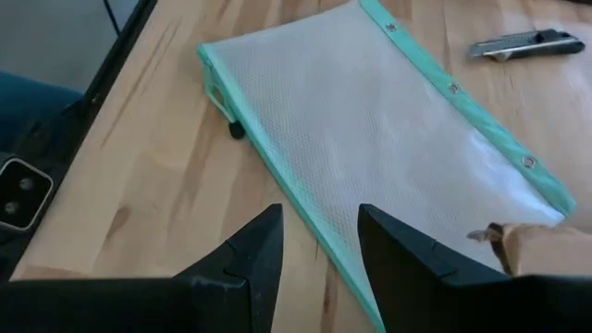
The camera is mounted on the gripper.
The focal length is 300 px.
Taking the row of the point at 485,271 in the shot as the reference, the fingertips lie above it.
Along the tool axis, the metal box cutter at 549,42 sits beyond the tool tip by 12.1 inches.
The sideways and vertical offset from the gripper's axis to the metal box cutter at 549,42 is 12.1 inches to the right and 2.8 inches up.
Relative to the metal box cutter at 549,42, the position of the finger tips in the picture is lower.
